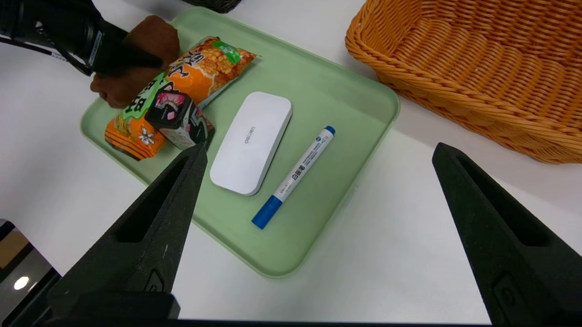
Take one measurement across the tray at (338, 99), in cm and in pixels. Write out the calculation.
Real size ≈ 27.8 cm
Opposite edges: (211, 234), (294, 46)
Apparent size = √((294 - 211)² + (234 - 46)²) = 206 px
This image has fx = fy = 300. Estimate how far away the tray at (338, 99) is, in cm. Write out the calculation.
Depth = focal length · real size / apparent size = 300 · 27.8 / 206 = 40.5 cm
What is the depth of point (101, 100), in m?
0.438
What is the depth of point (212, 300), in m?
0.313
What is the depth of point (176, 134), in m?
0.325
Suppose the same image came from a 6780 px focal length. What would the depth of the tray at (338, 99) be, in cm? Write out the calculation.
Depth = focal length · real size / apparent size = 6780 · 27.8 / 206 = 915.0 cm
